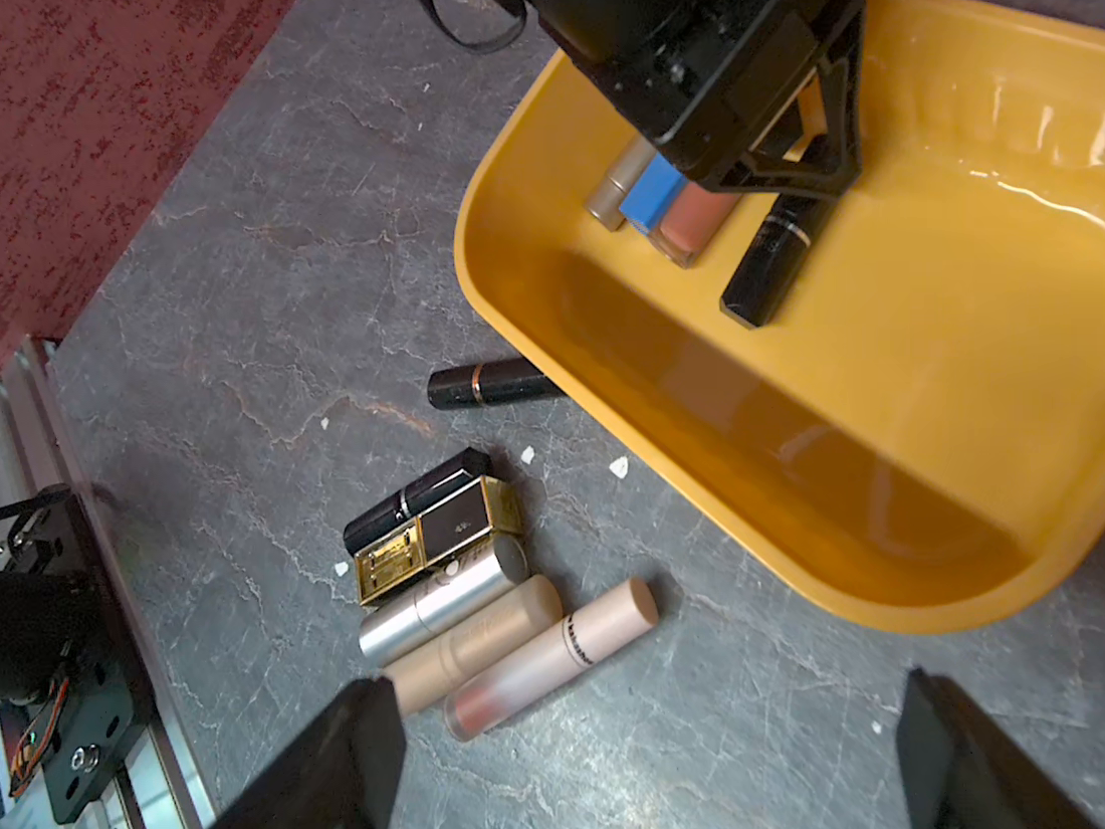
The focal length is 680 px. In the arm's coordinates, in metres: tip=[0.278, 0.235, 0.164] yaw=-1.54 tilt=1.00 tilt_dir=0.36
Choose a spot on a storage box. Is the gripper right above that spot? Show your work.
Storage box: at (1046, 371)
Where the gripper would land: (859, 706)
Offset right in the image ≈ 0.073 m
Offset up in the image ≈ 0.092 m
Image right, in the arm's axes = (cos(yaw), sin(yaw)) = (cos(-1.54), sin(-1.54)) = (0.031, -1.000)
Image up, in the arm's axes = (-sin(yaw), cos(yaw)) = (1.000, 0.031)
Move = offset right × image right + offset up × image up = 0.073 × (0.031, -1.000) + 0.092 × (1.000, 0.031) = (0.094, -0.070) m
Goal = tip + move = (0.278, 0.235) + (0.094, -0.070) = (0.372, 0.165) m
Length of the move = √(0.094² + (-0.070)²) = 0.117 m
Lined up (within 0.02 m)? 0.117 ≥ 0.02, so no
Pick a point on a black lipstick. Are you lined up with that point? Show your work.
Black lipstick: at (768, 257)
Where the gripper would land: (859, 706)
Offset right in the image ≈ -0.010 m
Offset up in the image ≈ 0.144 m
Image right, in the arm's axes = (cos(yaw), sin(yaw)) = (cos(-1.54), sin(-1.54)) = (0.031, -1.000)
Image up, in the arm's axes = (-sin(yaw), cos(yaw)) = (1.000, 0.031)
Move = offset right × image right + offset up × image up = -0.010 × (0.031, -1.000) + 0.144 × (1.000, 0.031) = (0.144, 0.014) m
Goal = tip + move = (0.278, 0.235) + (0.144, 0.014) = (0.422, 0.249) m
Length of the move = √(0.144² + 0.014²) = 0.145 m
Lined up (within 0.02 m)? 0.145 ≥ 0.02, so no
